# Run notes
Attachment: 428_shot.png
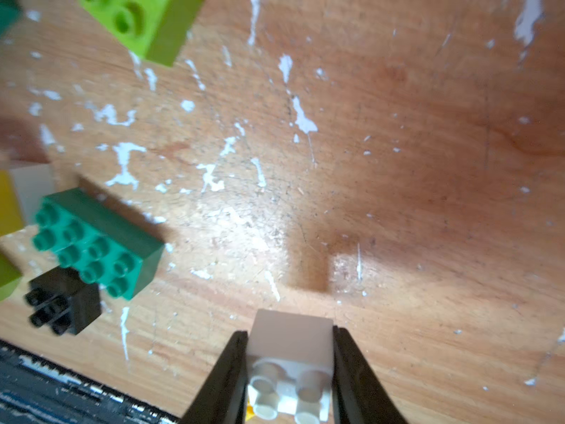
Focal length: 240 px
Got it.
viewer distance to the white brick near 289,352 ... 0.08 m
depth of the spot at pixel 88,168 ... 0.14 m
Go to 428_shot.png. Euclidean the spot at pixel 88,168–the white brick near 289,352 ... 0.15 m
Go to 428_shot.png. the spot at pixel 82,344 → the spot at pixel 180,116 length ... 0.20 m
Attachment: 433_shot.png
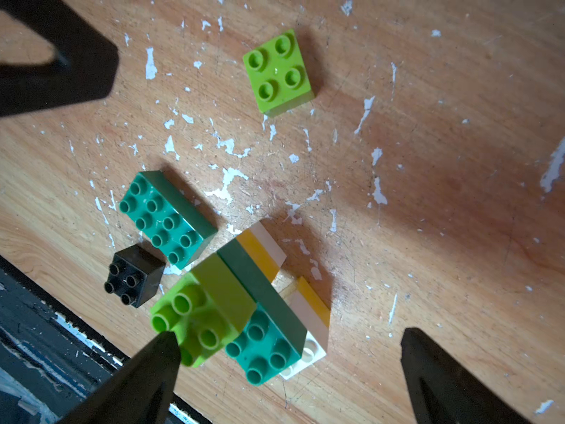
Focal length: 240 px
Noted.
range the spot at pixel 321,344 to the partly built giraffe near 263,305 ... 0.04 m
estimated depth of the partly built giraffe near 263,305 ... 0.12 m
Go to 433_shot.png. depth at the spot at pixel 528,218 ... 0.13 m
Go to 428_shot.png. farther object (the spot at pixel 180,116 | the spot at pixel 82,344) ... the spot at pixel 82,344
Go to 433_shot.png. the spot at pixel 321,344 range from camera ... 0.13 m
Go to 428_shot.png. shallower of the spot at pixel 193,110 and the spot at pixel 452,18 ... the spot at pixel 452,18
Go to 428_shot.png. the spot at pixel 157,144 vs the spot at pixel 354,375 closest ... the spot at pixel 354,375
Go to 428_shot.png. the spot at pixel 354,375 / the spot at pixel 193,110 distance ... 0.12 m
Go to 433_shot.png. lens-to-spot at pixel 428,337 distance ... 0.08 m
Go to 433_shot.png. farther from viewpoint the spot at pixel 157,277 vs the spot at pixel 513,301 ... the spot at pixel 157,277
